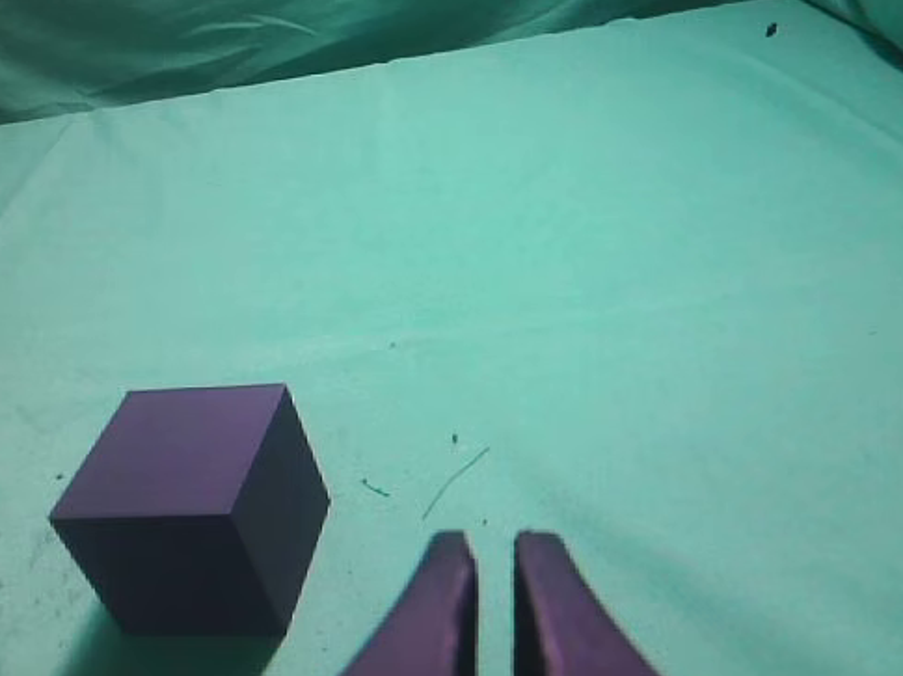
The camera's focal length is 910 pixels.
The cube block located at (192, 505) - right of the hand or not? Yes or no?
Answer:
no
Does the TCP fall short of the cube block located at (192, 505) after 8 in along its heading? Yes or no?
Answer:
no
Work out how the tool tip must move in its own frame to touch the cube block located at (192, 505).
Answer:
3.0 in left, 2.8 in down, 4.2 in forward
